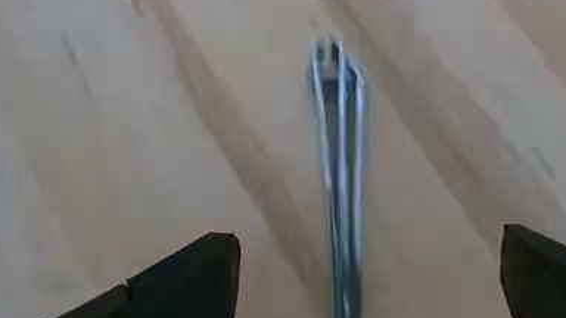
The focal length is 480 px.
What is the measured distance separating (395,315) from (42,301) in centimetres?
9.1

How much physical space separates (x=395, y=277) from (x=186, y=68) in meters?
0.082

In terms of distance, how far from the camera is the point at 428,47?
13.5 cm

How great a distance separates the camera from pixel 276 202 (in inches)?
5.08

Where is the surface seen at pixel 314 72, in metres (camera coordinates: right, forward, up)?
(0.009, 0.135, 0.024)

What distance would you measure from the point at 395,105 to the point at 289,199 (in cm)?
4.0

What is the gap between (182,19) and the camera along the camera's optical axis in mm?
141

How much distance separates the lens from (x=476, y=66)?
0.133 m

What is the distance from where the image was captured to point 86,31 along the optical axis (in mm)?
143

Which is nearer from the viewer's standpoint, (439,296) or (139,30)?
(439,296)

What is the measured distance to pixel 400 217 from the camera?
0.414 feet

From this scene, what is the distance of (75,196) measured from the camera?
5.24 inches

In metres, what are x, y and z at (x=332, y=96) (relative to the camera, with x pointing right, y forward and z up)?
(0.014, 0.134, 0.018)

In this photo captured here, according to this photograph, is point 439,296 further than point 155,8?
No

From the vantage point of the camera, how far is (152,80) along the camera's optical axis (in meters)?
0.138

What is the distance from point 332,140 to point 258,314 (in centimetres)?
5.0

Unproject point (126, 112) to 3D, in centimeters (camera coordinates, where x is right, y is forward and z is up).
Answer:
(-4.3, 13.7, 1.3)

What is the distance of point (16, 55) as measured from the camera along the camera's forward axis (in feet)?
0.467

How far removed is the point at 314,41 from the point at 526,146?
0.219ft
